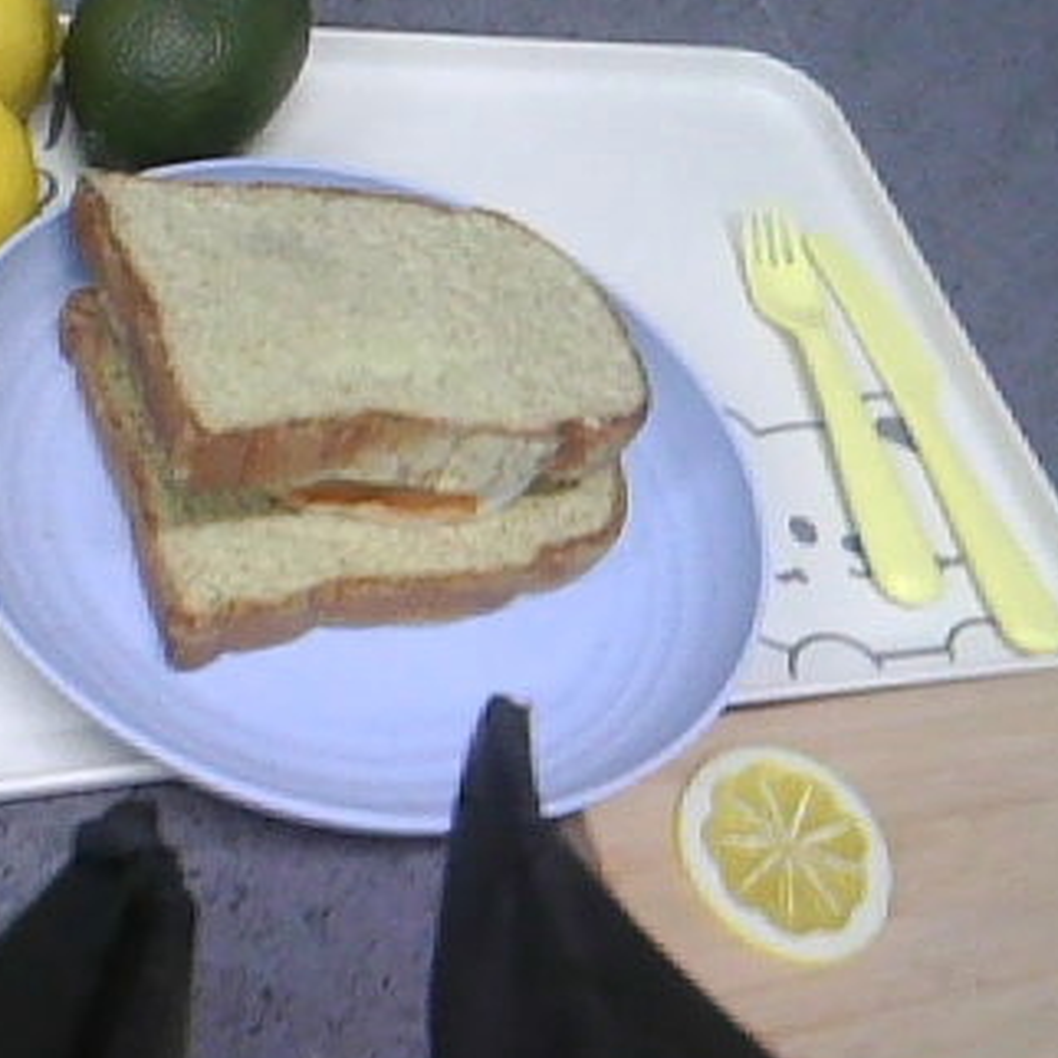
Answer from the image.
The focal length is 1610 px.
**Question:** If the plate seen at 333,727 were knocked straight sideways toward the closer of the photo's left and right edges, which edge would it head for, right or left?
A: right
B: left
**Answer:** B

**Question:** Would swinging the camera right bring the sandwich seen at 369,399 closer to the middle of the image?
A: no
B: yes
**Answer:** A

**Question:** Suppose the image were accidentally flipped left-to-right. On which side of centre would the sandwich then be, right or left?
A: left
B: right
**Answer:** B

